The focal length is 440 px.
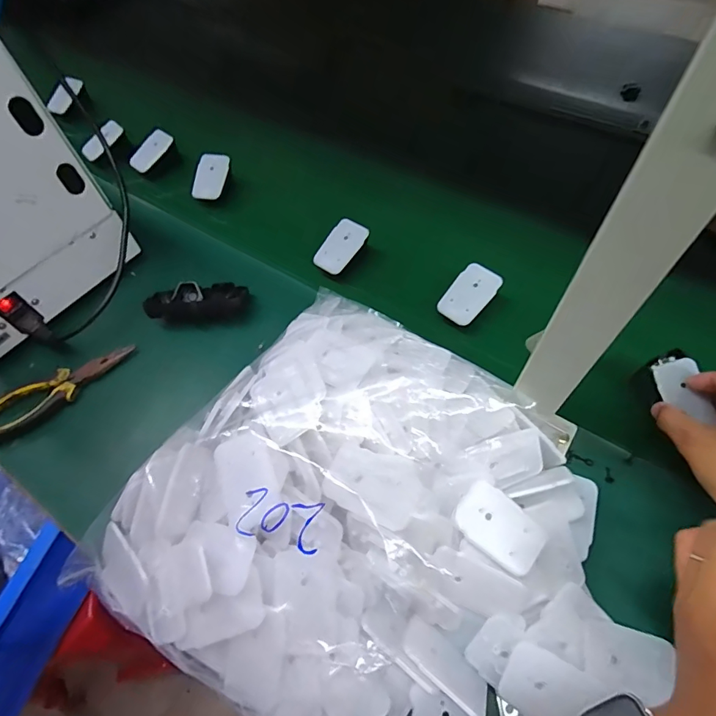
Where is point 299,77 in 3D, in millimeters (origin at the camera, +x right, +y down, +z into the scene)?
(-223, -1071, 1665)

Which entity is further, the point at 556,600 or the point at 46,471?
the point at 46,471

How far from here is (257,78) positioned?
1.595 m

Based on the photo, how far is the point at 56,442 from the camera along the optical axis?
463 mm

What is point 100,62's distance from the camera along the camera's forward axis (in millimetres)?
1147

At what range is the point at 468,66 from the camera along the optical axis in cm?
161.3

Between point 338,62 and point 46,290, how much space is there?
1.635 meters

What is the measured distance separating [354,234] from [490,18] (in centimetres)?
153.6

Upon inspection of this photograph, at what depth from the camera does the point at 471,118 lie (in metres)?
1.733

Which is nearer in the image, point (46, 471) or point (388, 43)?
point (46, 471)

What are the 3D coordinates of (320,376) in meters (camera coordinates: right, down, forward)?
(-0.031, 0.015, 0.365)

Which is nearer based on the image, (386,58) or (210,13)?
(210,13)

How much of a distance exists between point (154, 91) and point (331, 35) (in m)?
0.707

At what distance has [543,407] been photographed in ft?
1.167

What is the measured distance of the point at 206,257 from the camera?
0.627m

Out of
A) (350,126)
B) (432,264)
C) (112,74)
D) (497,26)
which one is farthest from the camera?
(350,126)

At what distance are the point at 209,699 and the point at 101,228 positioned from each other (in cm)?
94.0

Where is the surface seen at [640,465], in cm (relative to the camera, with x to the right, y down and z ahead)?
(25.3, 9.7, 39.1)

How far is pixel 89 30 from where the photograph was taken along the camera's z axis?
1.084 meters

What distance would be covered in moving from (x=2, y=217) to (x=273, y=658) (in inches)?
18.41

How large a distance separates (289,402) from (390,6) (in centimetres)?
184.1

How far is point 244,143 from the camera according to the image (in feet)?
5.597

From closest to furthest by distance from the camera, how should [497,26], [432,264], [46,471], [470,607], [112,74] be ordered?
[470,607], [46,471], [432,264], [112,74], [497,26]
